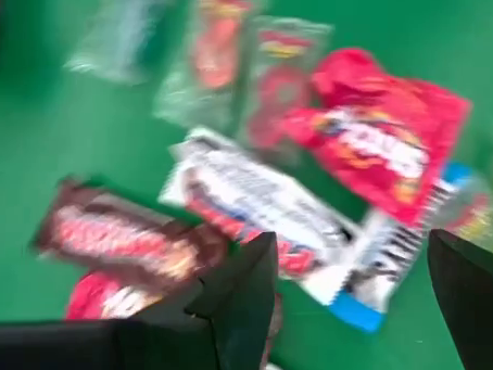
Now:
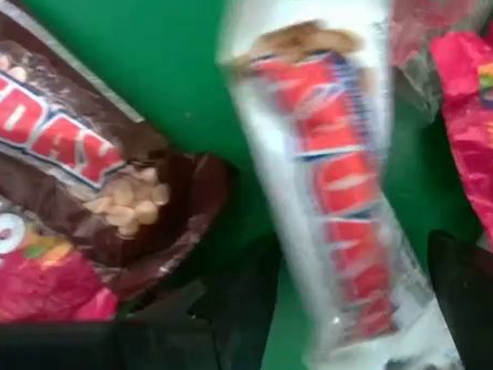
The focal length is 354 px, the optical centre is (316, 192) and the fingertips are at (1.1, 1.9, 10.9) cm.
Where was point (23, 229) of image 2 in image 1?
[142, 295]
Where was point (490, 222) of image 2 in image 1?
[370, 194]
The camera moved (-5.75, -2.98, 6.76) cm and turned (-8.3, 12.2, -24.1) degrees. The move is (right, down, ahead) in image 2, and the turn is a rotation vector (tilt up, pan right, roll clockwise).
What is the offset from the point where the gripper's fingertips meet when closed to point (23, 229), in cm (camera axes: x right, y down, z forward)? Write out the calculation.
Match in image 1: (142, 295)
Lens distortion: small
With the camera's turn undone = (142, 295) rotated by (8.3, -12.2, 24.1) degrees = (21, 147)
Parallax in y = 147 − 229 = -82 px
Pixels from centre = 147 − 192 = -45 px
Depth = (focal length × move down − pixels from centre × move ahead) / parallax = (354 × (-2.98) − (-45) × 6.76) / (-82) = (-1054.92 − (-304.2)) / (-82) = -750.72 / (-82) = 9.2 cm
Right of the camera ≈ -7.8 cm
Down from the camera ≈ 1.0 cm
From the fingertips = (right, down, depth) − fingertips = (-7.8, 1.0, 9.2) − (1.1, 1.9, 10.9) = (-8.9, -0.9, -1.7) cm
If I closed now, would that point be between the fingertips? no
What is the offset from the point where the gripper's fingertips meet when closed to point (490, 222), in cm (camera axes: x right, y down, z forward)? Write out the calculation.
Match in image 1: (370, 194)
Lens distortion: small
With the camera's turn undone = (370, 194) rotated by (8.3, -12.2, 24.1) degrees = (302, 150)
Parallax in x = 302 − 490 = -188 px
Pixels from centre = 302 − 316 = -14 px
Depth = (focal length × move right − pixels from centre × move ahead) / parallax = (354 × (-5.75) − (-14) × 6.76) / (-188) = (-2035.5 − (-94.64)) / (-188) = -1940.86 / (-188) = 10.3 cm
Right of the camera = (x − centre x) × depth / focal length = (490 − 316) × 10.3 / 354 = 5.1 cm
Down from the camera = (y − centre y) × depth / focal length = (222 − 192) × 10.3 / 354 = 0.9 cm
From the fingertips = (right, down, depth) − fingertips = (5.1, 0.9, 10.3) − (1.1, 1.9, 10.9) = (4.0, -1.0, -0.6) cm
If I closed now, would that point be between the fingertips? maybe
